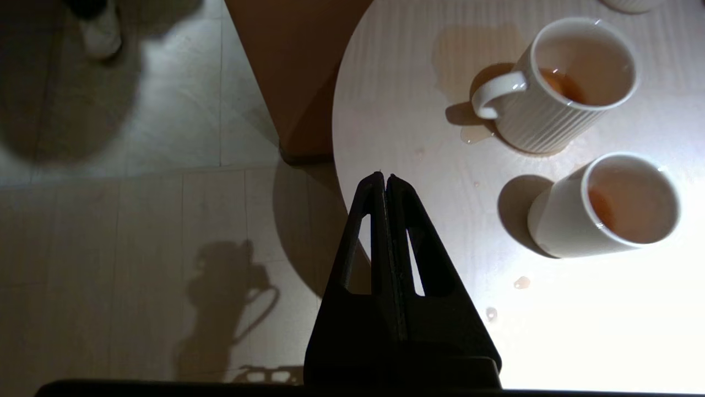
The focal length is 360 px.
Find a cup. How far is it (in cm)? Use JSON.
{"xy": [571, 79], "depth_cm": 38.0}
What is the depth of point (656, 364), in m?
0.333
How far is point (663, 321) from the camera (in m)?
0.346
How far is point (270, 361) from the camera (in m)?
1.050
